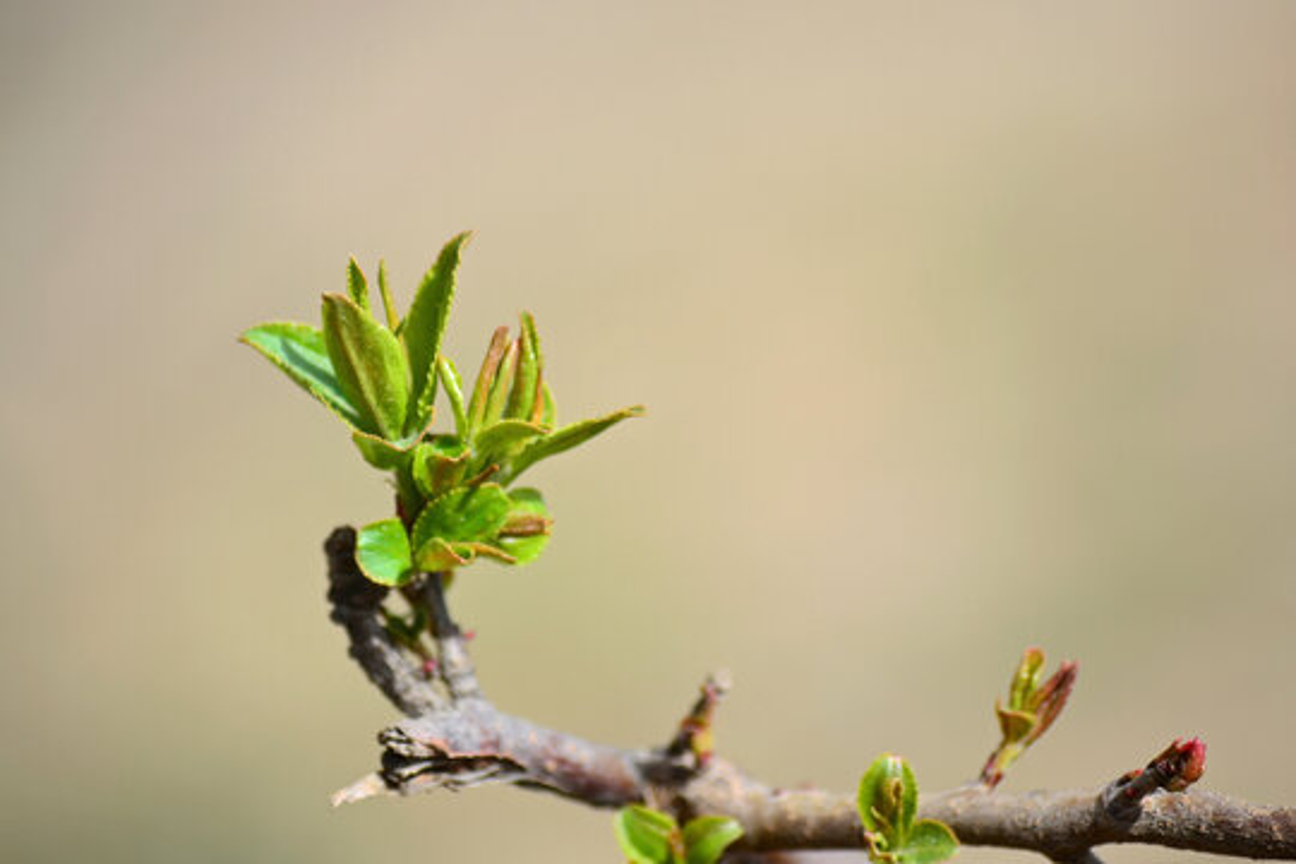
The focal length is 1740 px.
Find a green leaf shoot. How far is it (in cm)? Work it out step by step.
Location: (430, 320)
Opposite edges: (411, 430), (457, 236)
Size in pixels = sqrt((457 - 411)^2 + (430 - 236)^2) = 199 px
Real size: about 1.8 cm
Depth = focal length * real size / size in pixels = 1740 * 1.8 / 199 = 15.7 cm
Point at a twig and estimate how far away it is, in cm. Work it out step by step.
Location: (450, 642)
Opposite edges: (428, 574), (466, 697)
Size in pixels = sqrt((466 - 428)^2 + (697 - 574)^2) = 129 px
Real size: about 1.3 cm
Depth = focal length * real size / size in pixels = 1740 * 1.3 / 129 = 17.5 cm
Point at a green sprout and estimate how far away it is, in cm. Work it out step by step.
Location: (402, 421)
Opposite edges: (339, 296), (531, 560)
Size in pixels = sqrt((531 - 339)^2 + (560 - 296)^2) = 326 px
Real size: about 3.0 cm
Depth = focal length * real size / size in pixels = 1740 * 3.0 / 326 = 16.0 cm
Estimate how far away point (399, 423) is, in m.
0.16
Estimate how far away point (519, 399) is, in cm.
16.4
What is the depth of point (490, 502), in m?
0.16
